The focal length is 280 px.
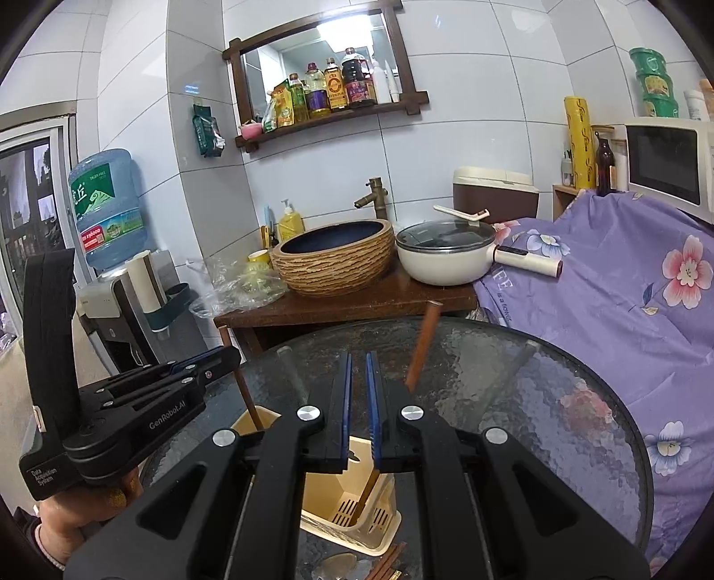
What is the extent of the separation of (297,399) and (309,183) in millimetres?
863

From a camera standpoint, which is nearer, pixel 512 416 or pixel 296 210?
pixel 512 416

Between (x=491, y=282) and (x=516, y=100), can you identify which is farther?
(x=516, y=100)

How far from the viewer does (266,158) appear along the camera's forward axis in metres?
1.017

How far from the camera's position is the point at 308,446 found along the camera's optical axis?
68 millimetres

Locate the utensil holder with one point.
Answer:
[353, 513]

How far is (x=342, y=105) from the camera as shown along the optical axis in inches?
32.09

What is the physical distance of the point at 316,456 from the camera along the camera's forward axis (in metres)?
0.065

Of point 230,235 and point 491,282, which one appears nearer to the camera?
point 491,282

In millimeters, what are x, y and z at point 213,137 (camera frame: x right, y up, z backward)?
(-493, 520, -753)

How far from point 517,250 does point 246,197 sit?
102.6cm

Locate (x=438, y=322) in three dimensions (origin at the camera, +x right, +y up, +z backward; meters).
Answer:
(0.177, -0.074, -0.576)

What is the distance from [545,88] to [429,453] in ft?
4.273

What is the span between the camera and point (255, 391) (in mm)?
477

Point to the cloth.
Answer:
(625, 277)

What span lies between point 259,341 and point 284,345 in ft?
0.921

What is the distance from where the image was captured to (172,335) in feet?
2.596

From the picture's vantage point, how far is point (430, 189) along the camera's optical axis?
0.984 metres

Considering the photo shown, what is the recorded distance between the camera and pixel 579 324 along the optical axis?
452mm
